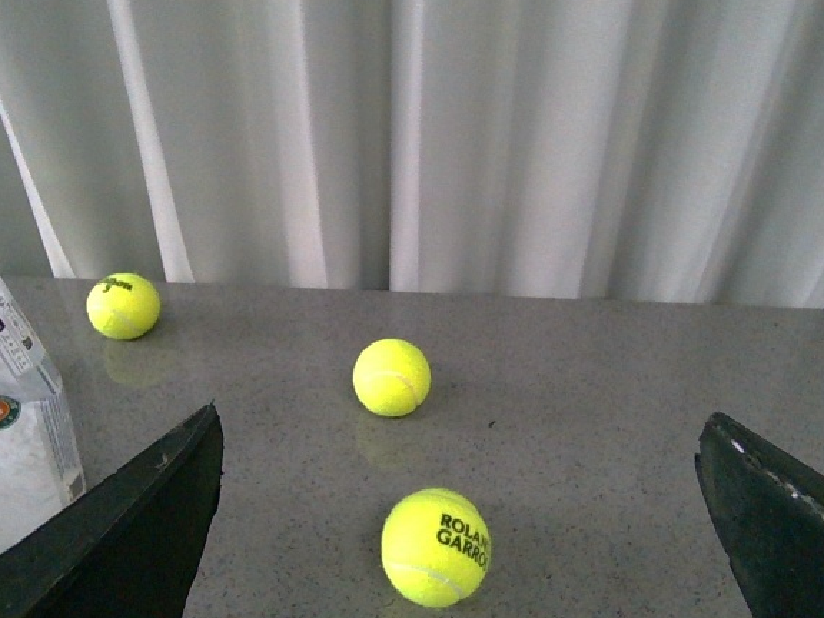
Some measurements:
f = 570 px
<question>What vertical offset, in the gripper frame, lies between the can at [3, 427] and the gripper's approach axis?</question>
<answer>The vertical component of the can at [3, 427]'s offset from the gripper axis, in the wrist image, is 14.5 centimeters down.</answer>
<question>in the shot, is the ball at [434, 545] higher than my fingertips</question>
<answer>No.</answer>
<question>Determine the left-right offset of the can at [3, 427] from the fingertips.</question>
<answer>The off-center distance of the can at [3, 427] from the gripper centerline is 22.7 centimeters left.</answer>
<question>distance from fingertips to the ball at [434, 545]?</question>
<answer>The separation between the fingertips and the ball at [434, 545] measures 26.4 centimeters.</answer>
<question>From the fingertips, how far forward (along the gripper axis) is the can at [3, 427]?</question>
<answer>For the fingertips to be even with the can at [3, 427], the arm must advance 15.4 centimeters.</answer>
